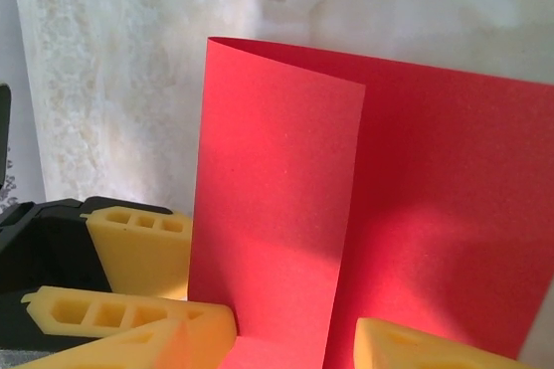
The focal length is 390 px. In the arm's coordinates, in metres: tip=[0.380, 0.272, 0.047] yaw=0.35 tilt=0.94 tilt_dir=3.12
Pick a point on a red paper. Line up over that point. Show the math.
Red paper: pixel (459, 180)
Going straight down, the gripper lands at: (329, 313)
Gap right in the image ~ 0.026 m
Gap up in the image ~ 0.037 m
Image right, in the arm's axes = (cos(yaw), sin(yaw)) = (cos(0.35), sin(0.35)) = (0.939, 0.343)
Image up, in the arm's axes = (-sin(yaw), cos(yaw)) = (-0.343, 0.939)
Move = gap right * image right + gap up * image up = 0.026 * (0.939, 0.343) + 0.037 * (-0.343, 0.939) = (0.012, 0.044) m
New position = tip + move = (0.380, 0.272) + (0.012, 0.044) = (0.392, 0.316) m
Distance to move = sqrt(0.012**2 + 0.044**2) = 0.046 m
Lined up already (within 0.02 m)? 0.046 >= 0.02, so no
